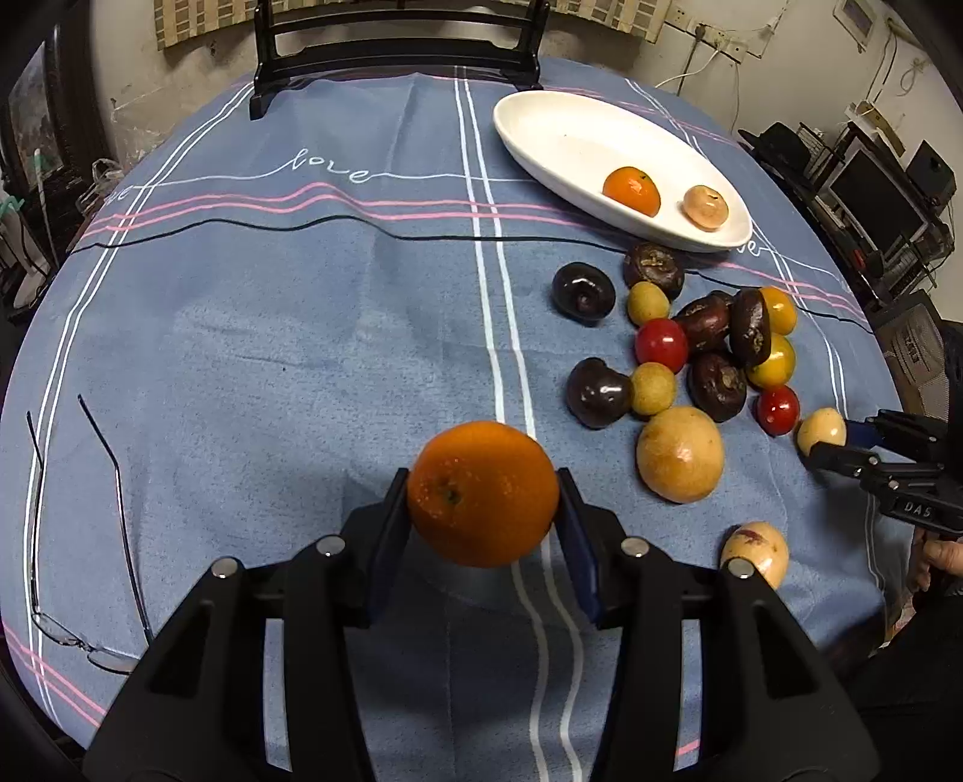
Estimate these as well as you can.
Q1. So how far is the small orange mandarin located at column 626, row 186 from the small tan round fruit located at column 680, row 457? Give it in inches.
A1. 7.4 inches

Q2. Which is closer: the small tan round fruit located at column 680, row 457, the white plate?
A2. the small tan round fruit

Q3. How far apart are the large round orange fruit located at column 483, row 487 and the white plate located at column 566, row 139 in real space, point to point? Give it in inches.
A3. 13.6 inches

Q4. Estimate the camera's range to the blue cloth. Give it in inches.
A4. 5.9 inches

Q5. Now determine: the small orange mandarin located at column 626, row 186 or the large round orange fruit located at column 483, row 487, which is farther from the camera?
A5. the small orange mandarin

Q6. What would you say the width of the large round orange fruit located at column 483, row 487 is? Give it in inches.
A6. 1.7 inches

